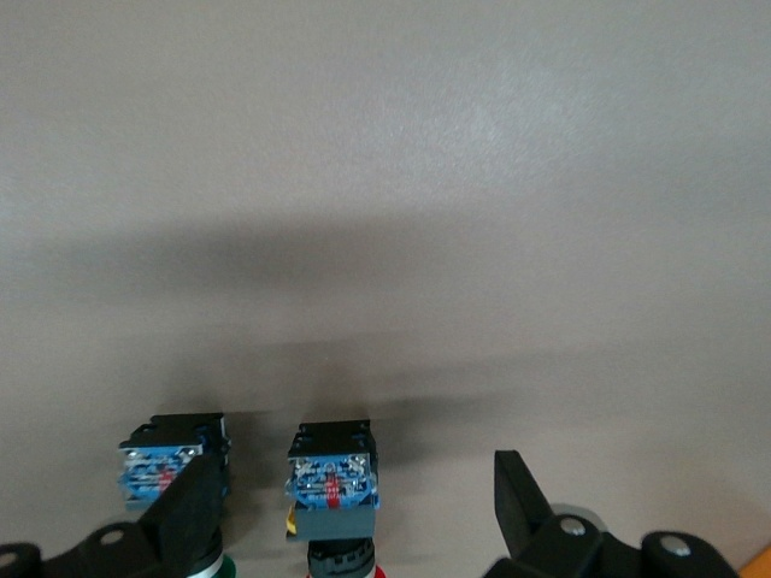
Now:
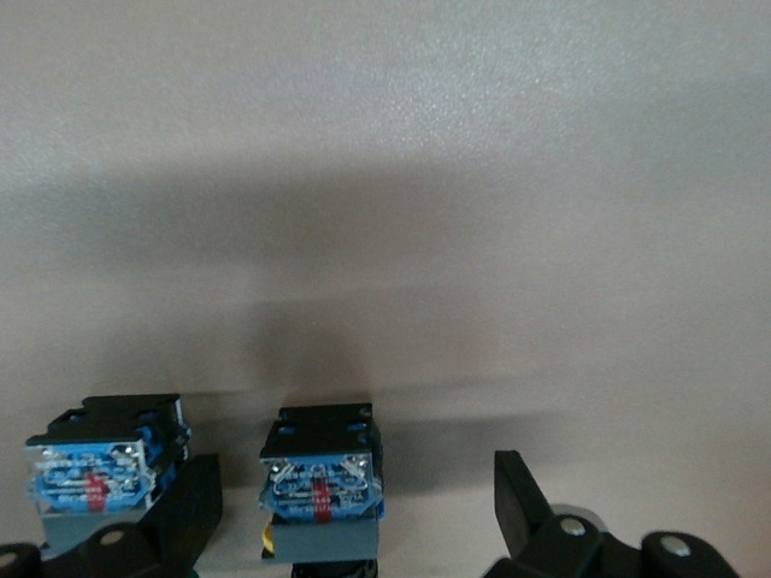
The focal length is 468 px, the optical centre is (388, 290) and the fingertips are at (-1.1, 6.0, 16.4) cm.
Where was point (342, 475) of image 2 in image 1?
[347, 470]
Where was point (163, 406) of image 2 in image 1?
[212, 421]
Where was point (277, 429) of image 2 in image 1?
[298, 438]
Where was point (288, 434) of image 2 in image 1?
[307, 441]
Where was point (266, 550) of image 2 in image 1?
[289, 532]
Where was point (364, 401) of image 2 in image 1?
[364, 418]
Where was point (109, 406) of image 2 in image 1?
[173, 421]
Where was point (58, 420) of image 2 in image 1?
[137, 431]
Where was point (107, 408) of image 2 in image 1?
[172, 423]
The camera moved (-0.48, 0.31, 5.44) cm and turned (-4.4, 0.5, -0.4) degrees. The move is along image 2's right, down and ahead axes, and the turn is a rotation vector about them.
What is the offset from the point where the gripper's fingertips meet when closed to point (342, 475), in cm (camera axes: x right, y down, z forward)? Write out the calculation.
Same point in image 1: (347, 470)
Lens distortion: small
Without the rotation = (347, 470) rotated by (4.4, -0.5, 0.4) degrees = (343, 430)
Disparity in y = 430 - 475 = -45 px
Pixels from centre = 430 - 290 = 140 px
Depth = (focal length · move down - pixels from centre · move ahead) / disparity = (468 · 0.31 - 140 · 5.44) / (-45) = (145.08 - 761.6) / (-45) = -616.52 / (-45) = 13.7 cm
Right of the camera = (x - centre x) · depth / focal length = (342 - 388) · 13.7 / 468 = -1.3 cm
Down from the camera = (y - centre y) · depth / focal length = (475 - 290) · 13.7 / 468 = 5.4 cm
From the fingertips = (right, down, depth) - fingertips = (-1.3, 5.4, 13.7) - (-1.1, 6.0, 16.4) = (-0.2, -0.6, -2.7) cm
Would closing now pinch that exact spot? maybe
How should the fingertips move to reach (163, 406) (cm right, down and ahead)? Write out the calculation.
Same point in image 1: (212, 421)
Lens distortion: small
Without the rotation = (212, 421) rotated by (4.4, -0.5, 0.4) degrees = (210, 382)
Disparity in x = 210 - 163 = 47 px
Pixels from centre = 210 - 388 = -178 px
Depth = (focal length · move right - pixels from centre · move ahead) / disparity = (468 · (-0.48) - (-178) · 5.44) / 47 = (-224.64 - (-968.32)) / 47 = 743.68 / 47 = 15.8 cm
Right of the camera = (x - centre x) · depth / focal length = (163 - 388) · 15.8 / 468 = -7.6 cm
Down from the camera = (y - centre y) · depth / focal length = (406 - 290) · 15.8 / 468 = 3.9 cm
From the fingertips = (right, down, depth) - fingertips = (-7.6, 3.9, 15.8) - (-1.1, 6.0, 16.4) = (-6.5, -2.1, -0.6) cm
Would closing now pinch that exact spot? no
